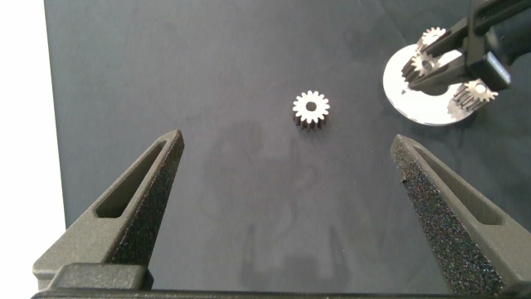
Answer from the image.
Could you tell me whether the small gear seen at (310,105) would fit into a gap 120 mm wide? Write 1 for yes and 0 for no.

1

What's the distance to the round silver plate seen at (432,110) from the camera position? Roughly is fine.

391 mm

